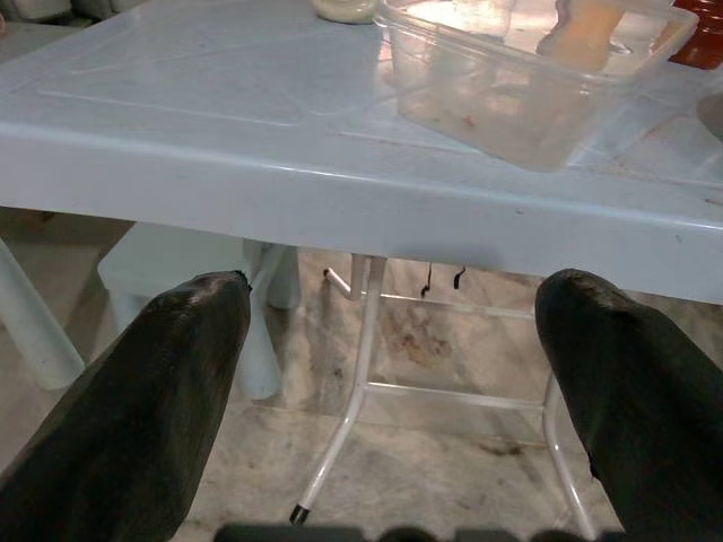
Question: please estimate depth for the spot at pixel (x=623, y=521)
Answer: 7.4 centimetres

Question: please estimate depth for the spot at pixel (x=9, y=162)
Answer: 18.7 centimetres

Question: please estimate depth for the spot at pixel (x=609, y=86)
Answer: 18.3 centimetres

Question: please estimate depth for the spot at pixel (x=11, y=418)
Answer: 84.9 centimetres

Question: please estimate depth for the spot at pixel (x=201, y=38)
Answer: 30.4 centimetres

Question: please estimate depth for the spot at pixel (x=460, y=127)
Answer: 22.3 centimetres

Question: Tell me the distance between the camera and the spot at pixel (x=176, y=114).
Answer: 20.8 centimetres

